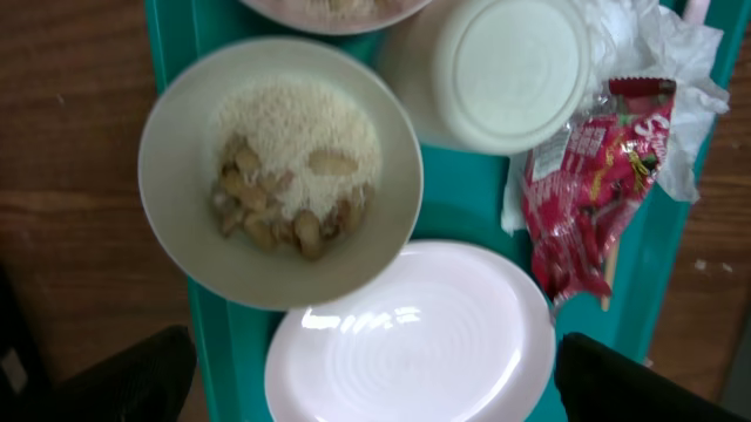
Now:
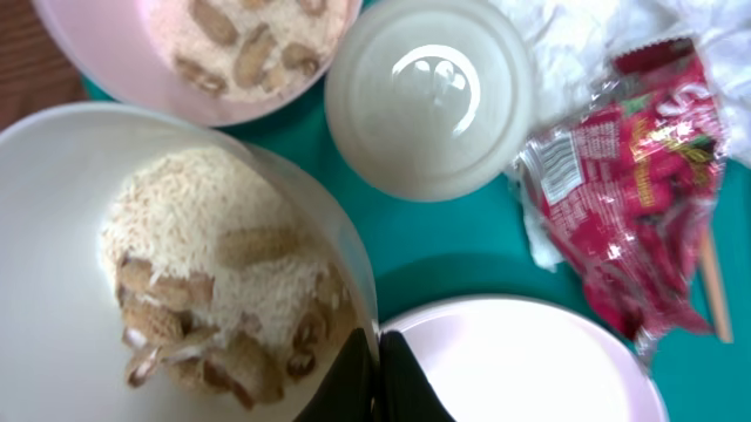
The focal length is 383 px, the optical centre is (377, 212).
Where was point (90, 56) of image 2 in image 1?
out of view
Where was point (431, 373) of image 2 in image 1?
[391, 302]
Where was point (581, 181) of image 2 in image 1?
[558, 168]
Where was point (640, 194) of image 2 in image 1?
[592, 189]
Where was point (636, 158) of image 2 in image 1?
[606, 160]
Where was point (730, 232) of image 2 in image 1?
[630, 232]
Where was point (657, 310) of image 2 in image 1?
[576, 277]
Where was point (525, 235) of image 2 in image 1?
[500, 201]
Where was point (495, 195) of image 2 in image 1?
[485, 163]
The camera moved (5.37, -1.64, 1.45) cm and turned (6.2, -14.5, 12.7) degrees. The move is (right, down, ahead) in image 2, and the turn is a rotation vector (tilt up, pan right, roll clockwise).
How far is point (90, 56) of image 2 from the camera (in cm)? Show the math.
Same point in image 1: out of view, so can't triangulate
Estimated depth ≈ 14.1 cm
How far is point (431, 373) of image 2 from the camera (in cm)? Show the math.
Same point in image 1: (391, 302)
Lens distortion: small
With the camera's turn undone = (391, 302) rotated by (-6.2, 14.5, -12.7) degrees = (519, 336)
Shift in x = 519 − 431 = 88 px
Pixels from centre = 519 − 377 = 142 px
Depth = (focal length × move right − pixels from centre × move ahead) / shift = (383 × 5.37 − 142 × 1.45) / 88 = (2056.71 − 205.9) / 88 = 1850.81 / 88 = 21.0 cm
